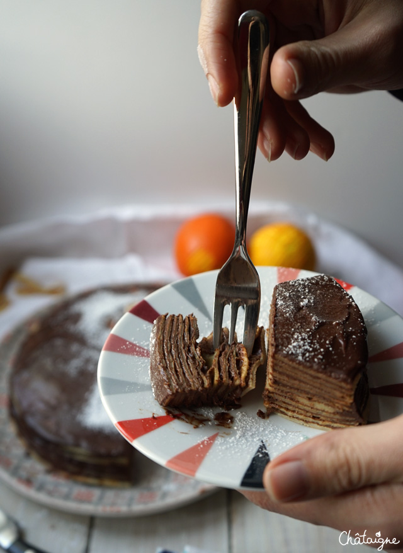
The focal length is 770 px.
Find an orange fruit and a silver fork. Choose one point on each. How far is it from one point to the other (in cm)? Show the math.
Orange fruit: at (282, 247), depth: about 61.6 cm
Silver fork: at (245, 141), depth: about 37.3 cm
Offset in the image plane: about 6.0 cm
Depth offset = 61.6 - 37.3 = 24.3 cm
Total distance = sqrt(offset in the image plane^2 + depth offset^2) = sqrt(6.0^2 + 24.3^2) = 25.0 cm
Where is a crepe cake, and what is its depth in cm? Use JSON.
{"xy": [72, 387], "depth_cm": 56.3}
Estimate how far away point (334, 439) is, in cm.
35.7
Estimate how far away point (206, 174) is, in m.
0.68
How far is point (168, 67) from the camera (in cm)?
62.2
